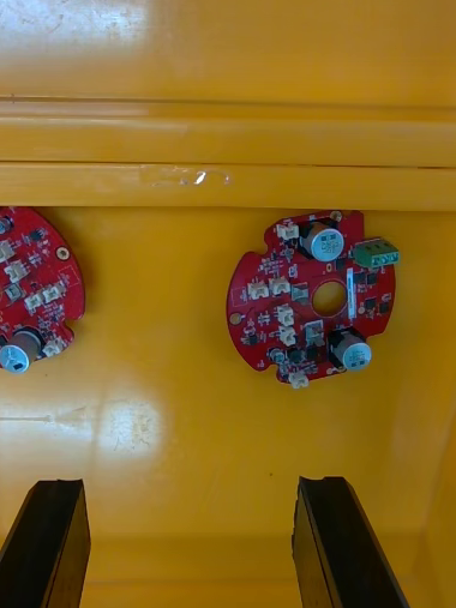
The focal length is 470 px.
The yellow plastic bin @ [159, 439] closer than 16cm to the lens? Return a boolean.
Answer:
false
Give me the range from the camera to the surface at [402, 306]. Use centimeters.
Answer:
26.1
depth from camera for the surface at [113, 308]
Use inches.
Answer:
9.6
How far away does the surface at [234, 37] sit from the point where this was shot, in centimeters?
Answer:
19.9
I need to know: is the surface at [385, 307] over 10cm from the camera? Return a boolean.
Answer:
true
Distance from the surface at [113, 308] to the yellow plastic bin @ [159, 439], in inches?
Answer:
3.4
